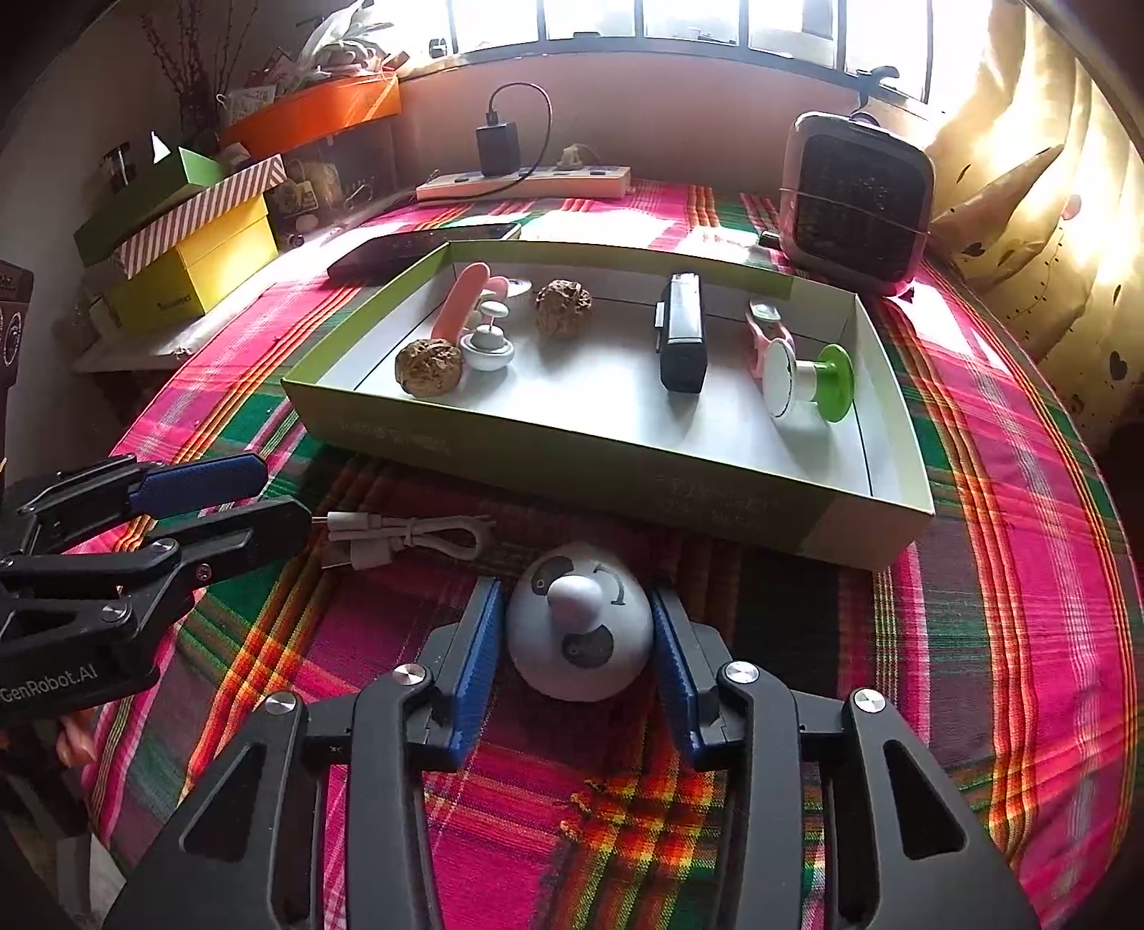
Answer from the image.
[request] Planning a pinch grasp on the white dome-shaped toy: how wide is it, in cm? Just the number.
[reply] 4
[request] Okay, the small heater versus the power strip: which one's closer to the camera?
[reply] small heater
[request] How far away from the viewer does the shallow green-sided cardboard box sit, in cm? Just the number.
[reply] 13
[request] distance camera the white dome-shaped toy
Report lengths in cm. Just the number.
[reply] 10
[request] What distance separates the walnut from the camera, in cm? Just the number.
[reply] 17
